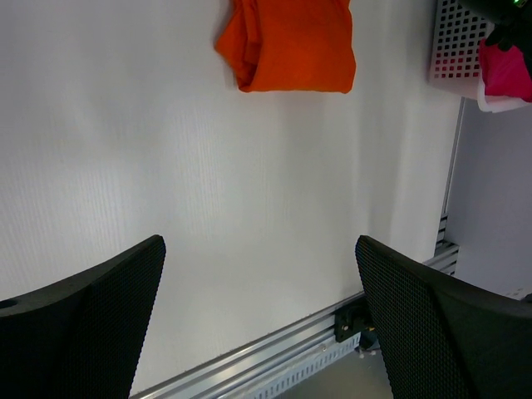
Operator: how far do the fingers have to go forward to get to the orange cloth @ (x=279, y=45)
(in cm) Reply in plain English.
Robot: The along-axis distance from the fingertips to the orange cloth @ (x=279, y=45) works out to 24.9 centimetres.
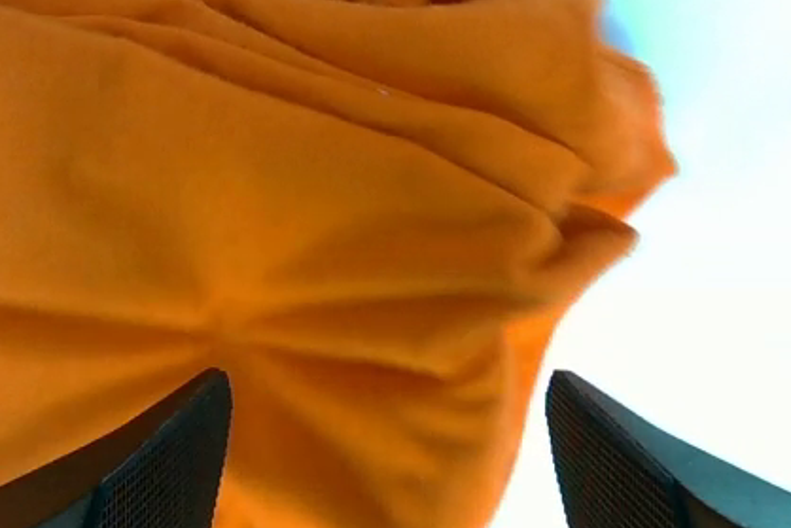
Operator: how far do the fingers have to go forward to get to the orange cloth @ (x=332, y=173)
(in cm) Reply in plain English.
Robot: The along-axis distance from the fingertips to the orange cloth @ (x=332, y=173) works out to 2.6 centimetres.
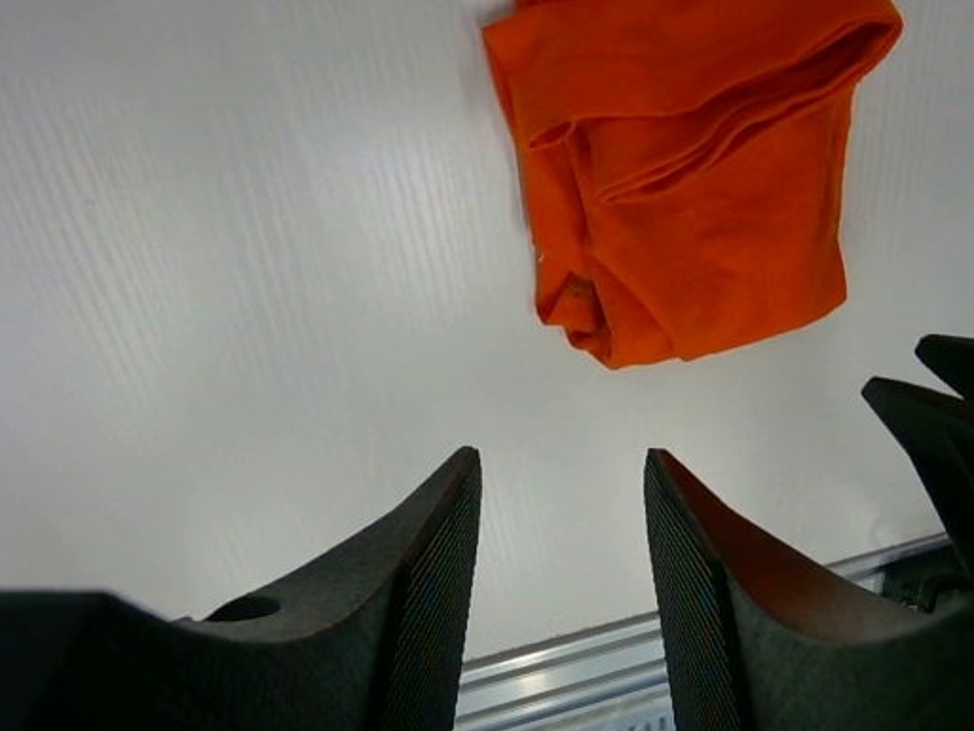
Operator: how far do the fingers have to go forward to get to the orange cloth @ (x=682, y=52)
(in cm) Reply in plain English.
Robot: The along-axis distance from the fingertips to the orange cloth @ (x=682, y=52) works out to 16.3 centimetres.
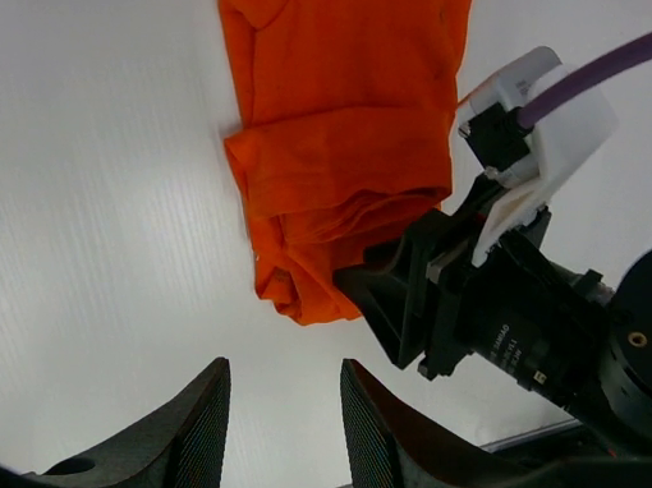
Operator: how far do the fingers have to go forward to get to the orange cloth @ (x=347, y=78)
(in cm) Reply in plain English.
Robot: The along-axis distance from the fingertips to the orange cloth @ (x=347, y=78) works out to 20.7 centimetres.
